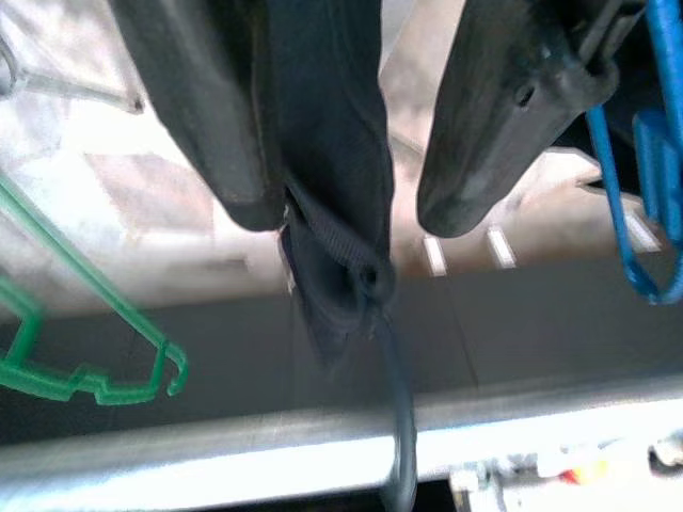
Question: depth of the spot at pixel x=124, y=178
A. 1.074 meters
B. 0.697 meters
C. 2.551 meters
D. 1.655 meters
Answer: A.

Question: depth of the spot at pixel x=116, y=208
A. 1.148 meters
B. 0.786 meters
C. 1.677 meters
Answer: A.

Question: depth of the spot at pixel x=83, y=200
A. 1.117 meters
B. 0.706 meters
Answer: A.

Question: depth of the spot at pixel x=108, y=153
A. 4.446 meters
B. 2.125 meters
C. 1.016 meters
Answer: C.

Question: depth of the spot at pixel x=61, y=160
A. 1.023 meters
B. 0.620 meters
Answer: A.

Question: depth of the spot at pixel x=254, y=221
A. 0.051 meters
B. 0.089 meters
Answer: B.

